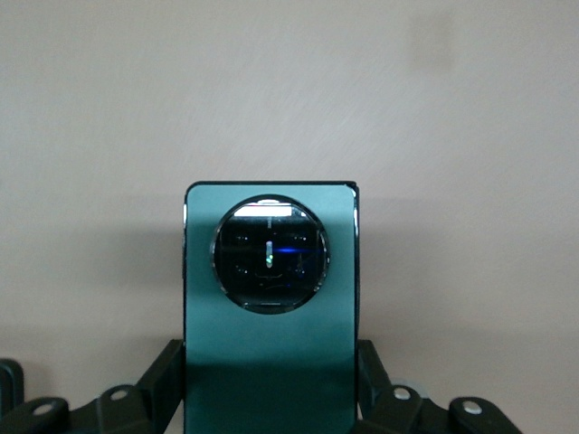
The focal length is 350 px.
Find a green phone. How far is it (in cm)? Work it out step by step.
Position in the image: (270, 248)
Endpoints: (185, 307), (357, 307)
Size in pixels = 357 - 185 = 172 px
Actual size: about 6.6 cm
Depth = focal length * actual size / size in pixels = 350 * 6.6 / 172 = 13.4 cm
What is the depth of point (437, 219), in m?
0.187
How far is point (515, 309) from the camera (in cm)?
19.3
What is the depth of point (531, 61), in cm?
18.1
